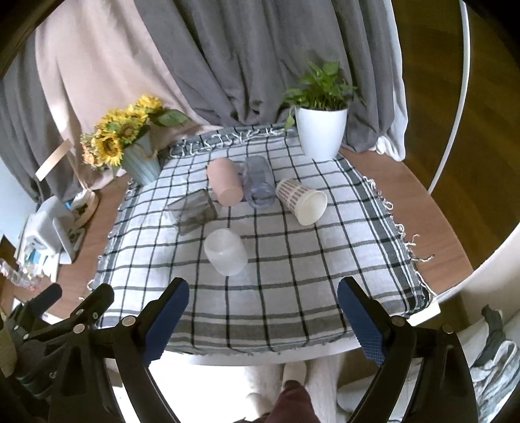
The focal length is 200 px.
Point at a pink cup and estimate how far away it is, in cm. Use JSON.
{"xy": [224, 181], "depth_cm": 41.6}
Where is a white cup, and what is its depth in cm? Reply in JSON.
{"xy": [224, 250], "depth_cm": 29.9}
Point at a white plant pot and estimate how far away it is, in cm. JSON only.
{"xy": [320, 128], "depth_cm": 43.4}
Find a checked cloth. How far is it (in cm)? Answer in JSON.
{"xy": [280, 303], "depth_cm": 29.7}
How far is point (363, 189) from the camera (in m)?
0.423
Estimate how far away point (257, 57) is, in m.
0.391
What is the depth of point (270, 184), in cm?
39.8
